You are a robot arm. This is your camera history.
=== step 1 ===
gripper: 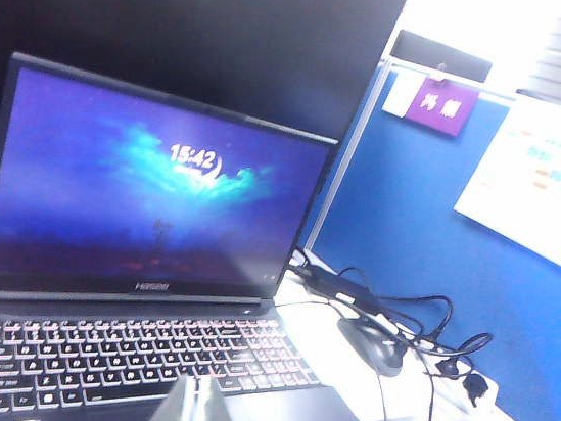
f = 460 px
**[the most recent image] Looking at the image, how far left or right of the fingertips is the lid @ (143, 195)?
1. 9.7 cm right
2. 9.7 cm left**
2. 9.7 cm left

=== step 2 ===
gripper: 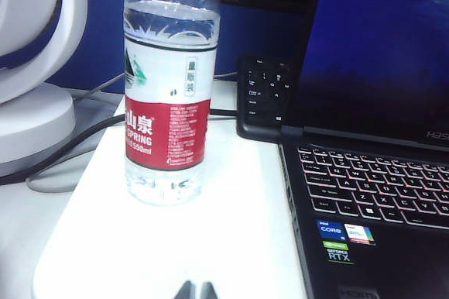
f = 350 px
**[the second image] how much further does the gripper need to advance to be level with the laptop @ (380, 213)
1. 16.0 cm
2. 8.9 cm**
1. 16.0 cm

